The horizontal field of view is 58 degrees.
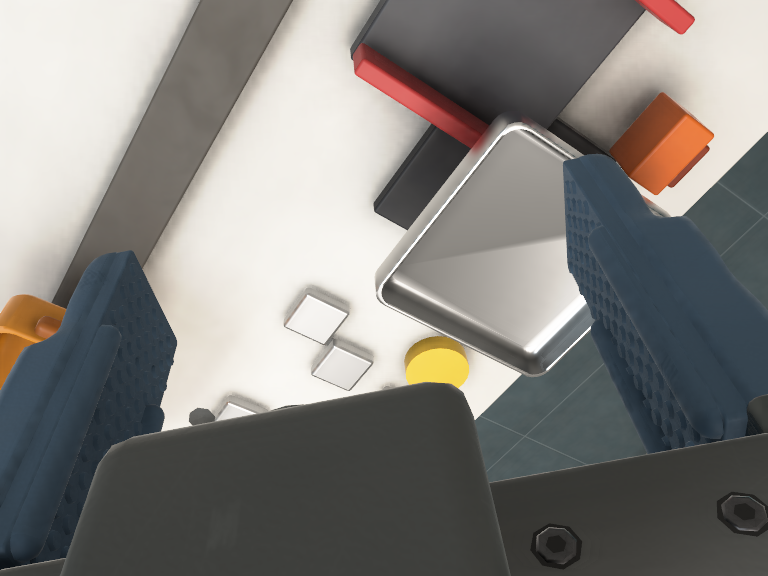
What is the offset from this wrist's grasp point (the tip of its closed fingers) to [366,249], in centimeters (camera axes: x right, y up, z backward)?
(-0.6, 1.9, -30.9)

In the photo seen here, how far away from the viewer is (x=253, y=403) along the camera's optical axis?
21.42 inches

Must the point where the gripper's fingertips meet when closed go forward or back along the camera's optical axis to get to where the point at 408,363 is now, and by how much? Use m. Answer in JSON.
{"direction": "forward", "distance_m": 0.355}

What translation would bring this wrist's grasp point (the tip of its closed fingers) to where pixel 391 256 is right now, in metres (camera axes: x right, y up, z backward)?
(0.010, 0.009, -0.205)

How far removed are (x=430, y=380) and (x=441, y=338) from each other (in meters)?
0.034

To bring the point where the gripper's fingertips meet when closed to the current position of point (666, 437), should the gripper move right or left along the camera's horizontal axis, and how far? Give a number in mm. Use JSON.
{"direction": "right", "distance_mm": 52}

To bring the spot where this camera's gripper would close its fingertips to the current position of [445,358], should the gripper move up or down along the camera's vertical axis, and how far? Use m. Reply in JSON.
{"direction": "down", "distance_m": 0.059}

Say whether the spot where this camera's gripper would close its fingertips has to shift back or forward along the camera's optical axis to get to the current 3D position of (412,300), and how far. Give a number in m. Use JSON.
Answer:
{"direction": "forward", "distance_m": 0.227}

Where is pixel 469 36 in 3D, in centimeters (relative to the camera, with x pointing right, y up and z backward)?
(4.6, 13.5, -37.1)

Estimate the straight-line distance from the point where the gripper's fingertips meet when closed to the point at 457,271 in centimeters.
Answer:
22.6

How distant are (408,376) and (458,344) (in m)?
0.045

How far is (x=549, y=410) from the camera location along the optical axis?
1.812 meters

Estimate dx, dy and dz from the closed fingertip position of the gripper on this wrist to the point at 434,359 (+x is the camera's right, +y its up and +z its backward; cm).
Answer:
(4.3, -6.0, -35.3)

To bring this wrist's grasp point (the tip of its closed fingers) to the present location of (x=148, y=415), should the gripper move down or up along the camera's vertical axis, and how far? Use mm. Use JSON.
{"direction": "down", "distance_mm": 33}

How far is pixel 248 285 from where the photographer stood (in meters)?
0.478

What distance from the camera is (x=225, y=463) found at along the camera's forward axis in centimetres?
5.3

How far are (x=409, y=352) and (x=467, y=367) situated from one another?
4.5cm

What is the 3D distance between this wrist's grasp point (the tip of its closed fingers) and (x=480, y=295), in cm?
24.0

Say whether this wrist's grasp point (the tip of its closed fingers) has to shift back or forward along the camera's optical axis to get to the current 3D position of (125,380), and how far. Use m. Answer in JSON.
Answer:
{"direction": "back", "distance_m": 0.023}

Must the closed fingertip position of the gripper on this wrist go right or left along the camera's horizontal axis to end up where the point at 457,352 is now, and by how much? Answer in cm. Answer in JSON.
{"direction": "right", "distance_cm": 6.0}
